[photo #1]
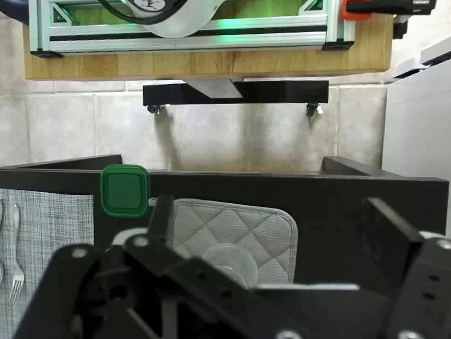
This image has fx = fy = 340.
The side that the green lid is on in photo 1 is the left.
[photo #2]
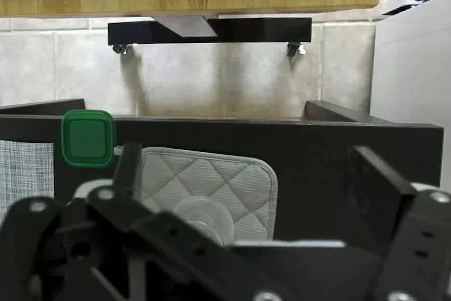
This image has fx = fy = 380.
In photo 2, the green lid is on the left.
